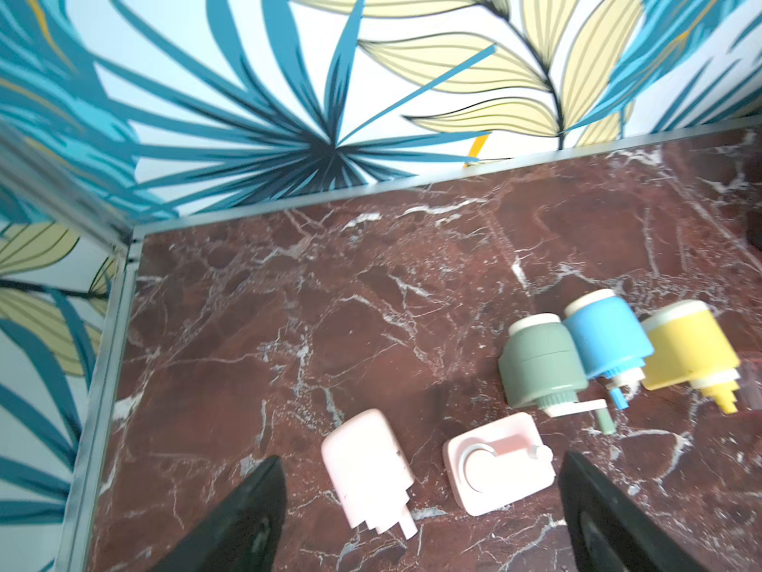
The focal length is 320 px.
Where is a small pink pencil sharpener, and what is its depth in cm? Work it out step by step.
Pixel: (498, 457)
Edge pixels: (451, 483), (543, 444)
Size in the image = √((543 − 451)² + (483 − 444)²) = 100 px
True size ≈ 7.7 cm
Distance = focal length × true size ÷ size in the image = 320 × 7.7 ÷ 100 = 24.6 cm
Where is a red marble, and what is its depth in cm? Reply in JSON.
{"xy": [311, 314], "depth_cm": 37.7}
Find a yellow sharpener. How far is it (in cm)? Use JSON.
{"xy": [695, 356], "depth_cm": 28.5}
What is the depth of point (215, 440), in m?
0.319
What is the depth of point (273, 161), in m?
0.421
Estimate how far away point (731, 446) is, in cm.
32.5
